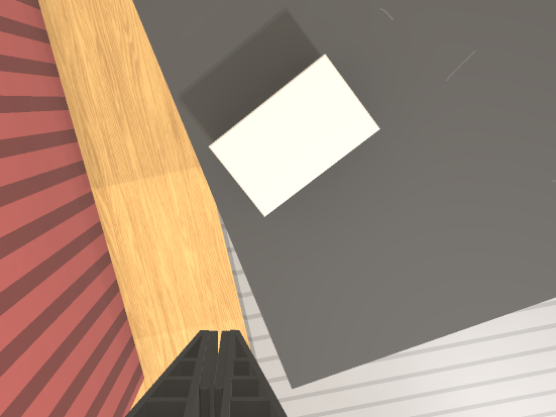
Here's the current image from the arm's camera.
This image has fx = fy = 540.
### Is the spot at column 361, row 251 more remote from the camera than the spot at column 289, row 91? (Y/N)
Y

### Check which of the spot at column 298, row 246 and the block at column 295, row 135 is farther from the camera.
The more distant is the spot at column 298, row 246.

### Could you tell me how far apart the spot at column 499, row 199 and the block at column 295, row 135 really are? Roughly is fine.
That's roughly 0.09 metres.

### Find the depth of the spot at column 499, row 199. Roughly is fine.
The camera is 0.22 metres from the spot at column 499, row 199.

